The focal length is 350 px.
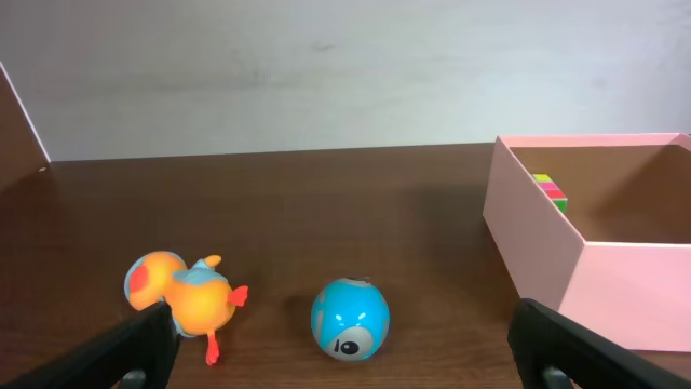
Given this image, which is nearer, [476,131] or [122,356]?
[122,356]

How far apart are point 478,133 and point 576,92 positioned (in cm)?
16.5

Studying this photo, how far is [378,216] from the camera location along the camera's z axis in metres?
0.438

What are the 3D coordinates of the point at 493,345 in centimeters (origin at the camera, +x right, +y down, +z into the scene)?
(11.6, 11.8, 27.5)

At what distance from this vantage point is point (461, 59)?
21.56 inches

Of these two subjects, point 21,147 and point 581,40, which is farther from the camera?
point 21,147

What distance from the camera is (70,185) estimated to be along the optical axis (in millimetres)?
550

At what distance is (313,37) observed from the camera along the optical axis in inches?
20.87

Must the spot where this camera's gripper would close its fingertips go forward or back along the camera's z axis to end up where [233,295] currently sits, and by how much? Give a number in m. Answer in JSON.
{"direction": "forward", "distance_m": 0.186}

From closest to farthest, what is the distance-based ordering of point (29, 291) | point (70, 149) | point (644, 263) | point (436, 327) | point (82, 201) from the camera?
point (644, 263) → point (436, 327) → point (29, 291) → point (82, 201) → point (70, 149)

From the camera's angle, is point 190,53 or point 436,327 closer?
point 436,327

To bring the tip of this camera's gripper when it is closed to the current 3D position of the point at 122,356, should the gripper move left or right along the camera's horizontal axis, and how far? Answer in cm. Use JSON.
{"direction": "left", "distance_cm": 4.6}

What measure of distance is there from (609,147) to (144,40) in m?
0.642

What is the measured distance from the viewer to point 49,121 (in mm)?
595

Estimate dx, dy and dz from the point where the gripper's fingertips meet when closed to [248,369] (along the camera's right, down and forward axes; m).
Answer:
(-0.074, 0.099, 0.171)

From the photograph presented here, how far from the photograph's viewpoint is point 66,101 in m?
0.577

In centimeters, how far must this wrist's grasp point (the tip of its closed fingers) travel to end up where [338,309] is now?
15.6

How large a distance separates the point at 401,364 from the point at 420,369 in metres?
0.015

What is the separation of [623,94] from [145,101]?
794 mm

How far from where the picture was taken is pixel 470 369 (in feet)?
0.848

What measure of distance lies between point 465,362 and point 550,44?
1.651 feet

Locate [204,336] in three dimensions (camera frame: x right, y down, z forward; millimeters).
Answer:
(-120, 118, 293)

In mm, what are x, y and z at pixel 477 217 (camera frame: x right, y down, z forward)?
(159, 27, 426)

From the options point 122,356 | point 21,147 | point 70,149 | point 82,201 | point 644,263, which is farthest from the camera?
point 70,149

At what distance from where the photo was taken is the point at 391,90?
57.1cm

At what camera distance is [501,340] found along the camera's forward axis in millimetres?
278

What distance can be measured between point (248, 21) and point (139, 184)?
30.0 cm
